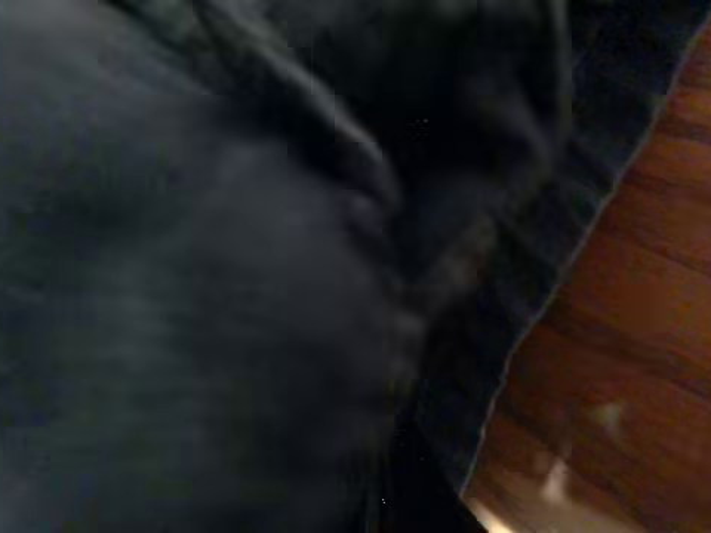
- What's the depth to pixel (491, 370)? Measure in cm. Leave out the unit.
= 8.4
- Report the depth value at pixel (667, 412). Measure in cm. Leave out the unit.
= 6.5
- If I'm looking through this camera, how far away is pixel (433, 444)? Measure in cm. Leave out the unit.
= 9.2
